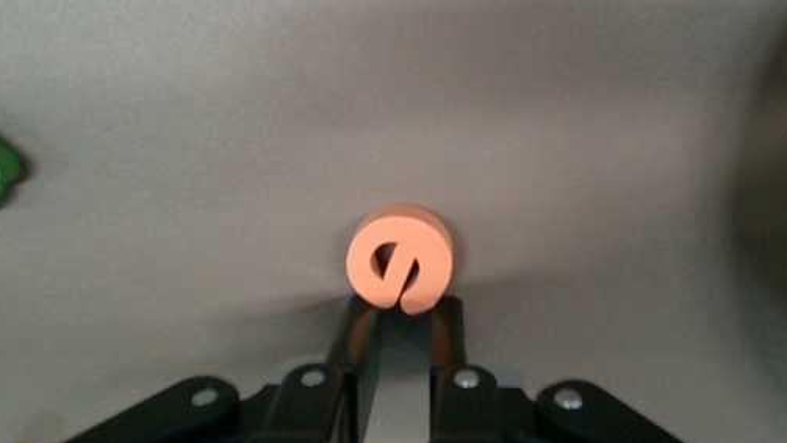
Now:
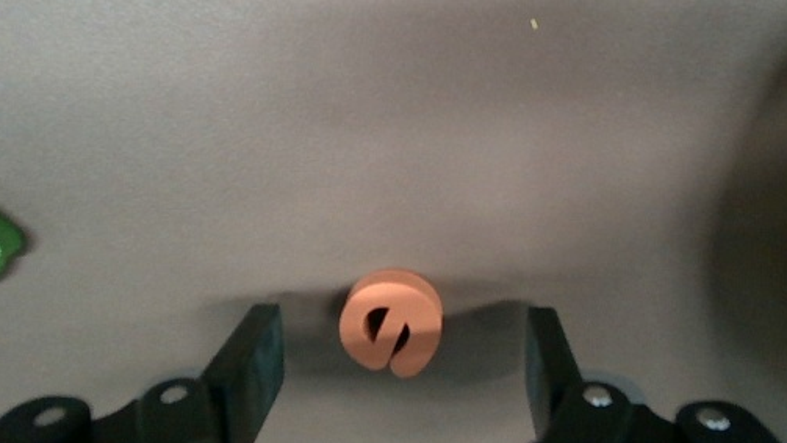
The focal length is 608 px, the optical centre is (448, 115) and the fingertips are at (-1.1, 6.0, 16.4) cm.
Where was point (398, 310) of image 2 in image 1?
[407, 245]
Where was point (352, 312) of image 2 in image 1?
[361, 246]
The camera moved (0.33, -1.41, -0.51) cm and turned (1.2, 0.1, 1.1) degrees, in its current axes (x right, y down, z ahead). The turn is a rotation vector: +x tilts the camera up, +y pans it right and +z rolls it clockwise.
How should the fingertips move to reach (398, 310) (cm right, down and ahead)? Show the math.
Same point in image 1: (407, 245)
Lens distortion: small
With the camera's turn undone = (407, 245) rotated by (-1.2, -0.1, -1.1) degrees = (408, 259)
Shift in y = 259 - 310 = -51 px
Pixels from centre = 259 - 115 = 144 px
Depth = (focal length * move down - pixels from centre * move ahead) / shift = (608 * (-1.41) - 144 * (-0.51)) / (-51) = (-857.28 - (-73.44)) / (-51) = -783.84 / (-51) = 15.4 cm
Right of the camera = (x - centre x) * depth / focal length = (398 - 448) * 15.4 / 608 = -1.3 cm
Down from the camera = (y - centre y) * depth / focal length = (310 - 115) * 15.4 / 608 = 4.9 cm
Offset = (right, down, depth) - fingertips = (-1.3, 4.9, 15.4) - (-1.1, 6.0, 16.4) = (-0.2, -1.1, -1.0) cm
Between the fingers? maybe
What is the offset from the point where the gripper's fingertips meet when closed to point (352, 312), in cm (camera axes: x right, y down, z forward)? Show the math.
Same point in image 1: (361, 246)
Lens distortion: small
With the camera's turn undone = (361, 246) rotated by (-1.2, -0.1, -1.1) degrees = (362, 261)
Shift in y = 261 - 312 = -51 px
Pixels from centre = 261 - 115 = 146 px
Depth = (focal length * move down - pixels from centre * move ahead) / shift = (608 * (-1.41) - 146 * (-0.51)) / (-51) = (-857.28 - (-74.46)) / (-51) = -782.82 / (-51) = 15.3 cm
Right of the camera = (x - centre x) * depth / focal length = (352 - 448) * 15.3 / 608 = -2.4 cm
Down from the camera = (y - centre y) * depth / focal length = (312 - 115) * 15.3 / 608 = 5.0 cm
Offset = (right, down, depth) - fingertips = (-2.4, 5.0, 15.3) - (-1.1, 6.0, 16.4) = (-1.3, -1.0, -1.1) cm
Between the fingers? maybe
